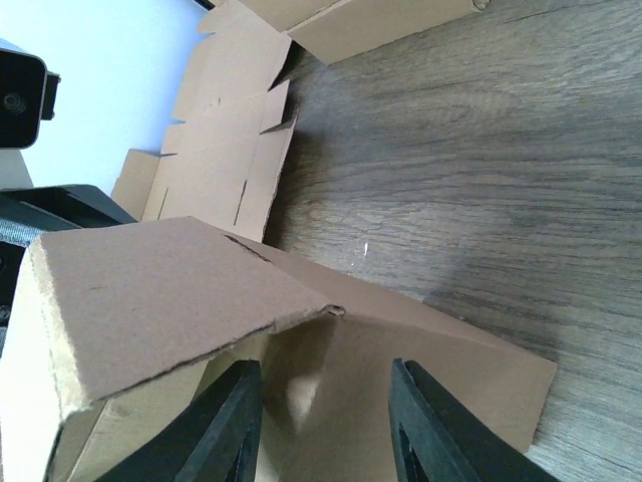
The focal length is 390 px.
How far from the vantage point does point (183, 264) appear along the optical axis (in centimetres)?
10.4

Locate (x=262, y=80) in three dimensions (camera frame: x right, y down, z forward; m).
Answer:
(-0.076, -0.214, 0.521)

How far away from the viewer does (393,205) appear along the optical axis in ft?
1.044

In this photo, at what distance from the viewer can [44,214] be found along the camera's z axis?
155 mm

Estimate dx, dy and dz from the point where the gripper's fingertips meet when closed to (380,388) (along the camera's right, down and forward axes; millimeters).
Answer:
(15, 5, 9)

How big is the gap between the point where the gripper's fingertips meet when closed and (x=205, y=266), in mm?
43

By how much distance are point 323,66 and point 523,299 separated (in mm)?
335

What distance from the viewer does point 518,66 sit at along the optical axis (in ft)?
0.886

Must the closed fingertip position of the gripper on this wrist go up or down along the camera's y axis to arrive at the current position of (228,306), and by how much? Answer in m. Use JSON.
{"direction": "up", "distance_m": 0.020}

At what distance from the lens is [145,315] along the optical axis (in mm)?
79

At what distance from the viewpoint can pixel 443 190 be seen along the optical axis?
28.8 cm

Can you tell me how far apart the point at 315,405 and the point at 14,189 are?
0.557ft

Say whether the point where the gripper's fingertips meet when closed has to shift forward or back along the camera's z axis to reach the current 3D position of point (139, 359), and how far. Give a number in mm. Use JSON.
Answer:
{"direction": "back", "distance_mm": 28}

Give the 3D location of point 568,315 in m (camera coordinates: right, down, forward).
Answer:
(0.136, 0.041, 0.211)

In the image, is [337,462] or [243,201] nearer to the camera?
[337,462]

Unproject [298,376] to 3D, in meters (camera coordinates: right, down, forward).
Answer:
(-0.005, 0.032, 0.092)

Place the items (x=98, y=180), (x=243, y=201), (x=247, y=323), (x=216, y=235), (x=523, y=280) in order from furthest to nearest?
(x=98, y=180), (x=243, y=201), (x=523, y=280), (x=216, y=235), (x=247, y=323)

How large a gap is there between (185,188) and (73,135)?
0.739 feet

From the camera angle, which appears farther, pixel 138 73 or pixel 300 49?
pixel 138 73

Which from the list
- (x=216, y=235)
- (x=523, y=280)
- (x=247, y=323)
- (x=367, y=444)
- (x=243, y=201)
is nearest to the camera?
(x=247, y=323)

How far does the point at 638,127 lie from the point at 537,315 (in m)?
0.116

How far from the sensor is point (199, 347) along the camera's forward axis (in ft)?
0.233

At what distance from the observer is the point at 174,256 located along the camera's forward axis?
0.109 metres

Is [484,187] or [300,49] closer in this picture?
[484,187]

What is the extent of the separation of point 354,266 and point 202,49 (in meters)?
0.598

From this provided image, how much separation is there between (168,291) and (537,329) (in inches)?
8.24

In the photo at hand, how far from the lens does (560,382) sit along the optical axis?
206 millimetres
